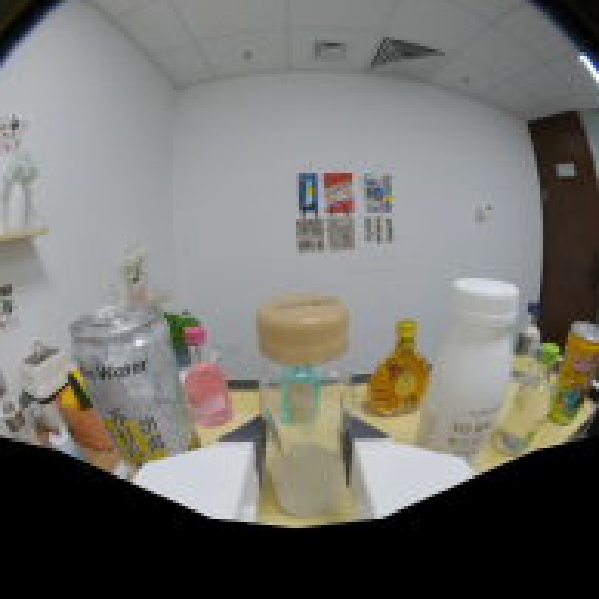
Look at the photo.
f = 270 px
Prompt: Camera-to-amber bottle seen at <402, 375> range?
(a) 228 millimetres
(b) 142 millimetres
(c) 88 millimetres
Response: a

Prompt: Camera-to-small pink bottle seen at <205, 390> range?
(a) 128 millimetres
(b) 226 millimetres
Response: b

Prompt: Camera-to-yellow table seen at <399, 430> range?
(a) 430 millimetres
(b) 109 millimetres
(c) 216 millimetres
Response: c

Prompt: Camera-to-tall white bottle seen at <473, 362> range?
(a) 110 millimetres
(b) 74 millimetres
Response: a

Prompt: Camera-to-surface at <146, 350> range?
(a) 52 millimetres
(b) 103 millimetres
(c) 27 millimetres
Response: b

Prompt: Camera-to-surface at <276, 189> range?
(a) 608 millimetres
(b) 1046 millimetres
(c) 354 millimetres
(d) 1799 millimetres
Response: d

